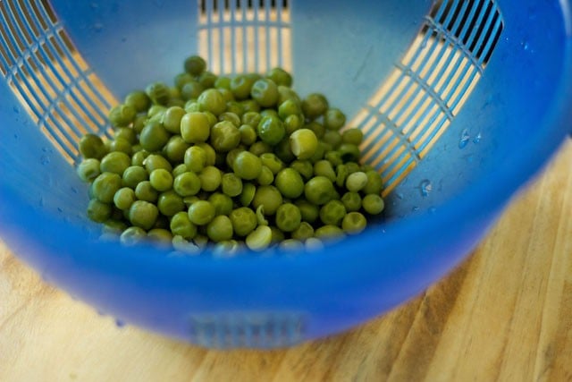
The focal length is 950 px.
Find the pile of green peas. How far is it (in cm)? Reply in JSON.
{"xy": [227, 165], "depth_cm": 29.9}
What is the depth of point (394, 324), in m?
0.27
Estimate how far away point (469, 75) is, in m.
0.30
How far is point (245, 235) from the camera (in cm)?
28.7
